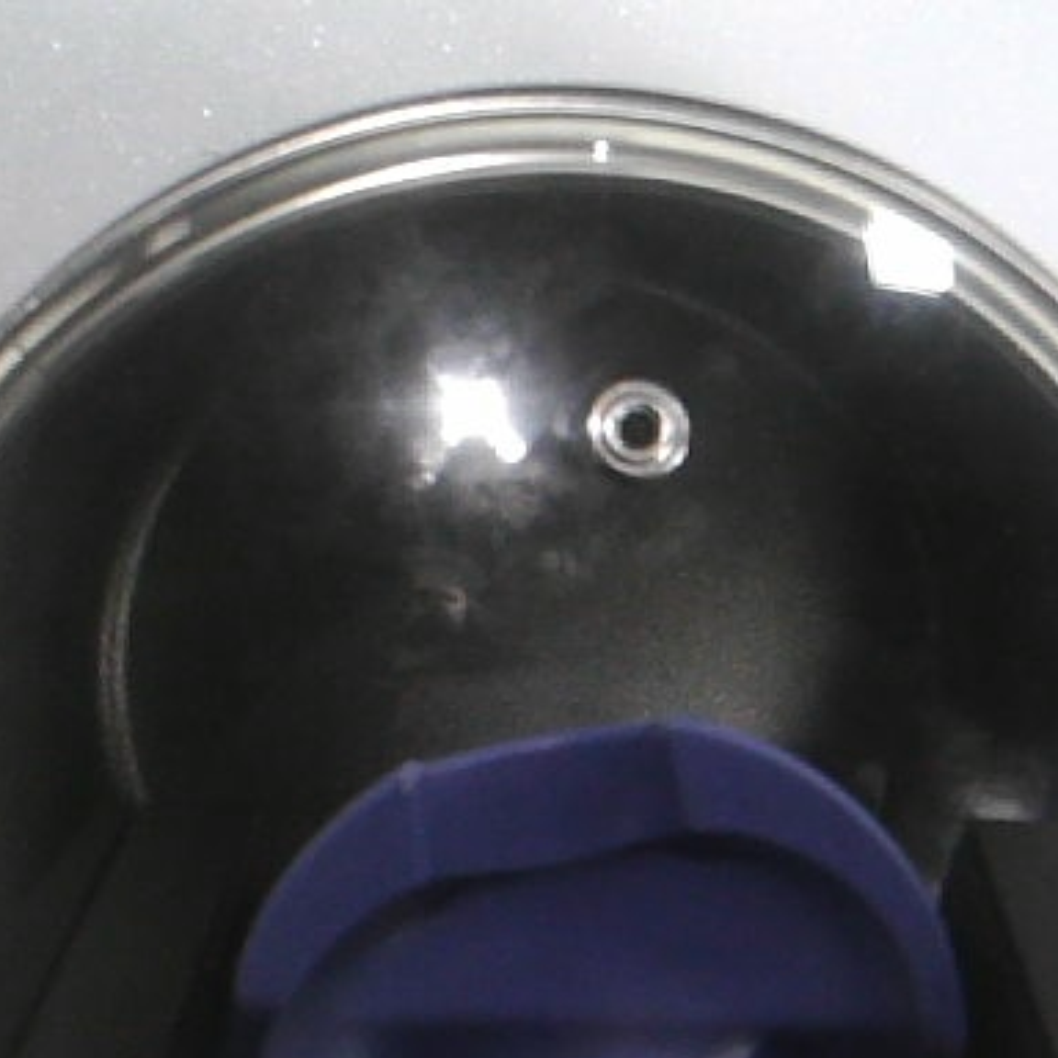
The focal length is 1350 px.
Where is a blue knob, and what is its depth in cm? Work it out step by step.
Location: (602, 949)
Edges: (232, 1023), (965, 1023)
Apparent span = 965 - 232 = 733 px
True span ≈ 5.2 cm
Depth = focal length × true span / apparent span = 1350 × 5.2 / 733 = 9.6 cm
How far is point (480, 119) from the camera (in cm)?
14.4
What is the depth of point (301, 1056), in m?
0.095
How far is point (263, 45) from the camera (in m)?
0.218
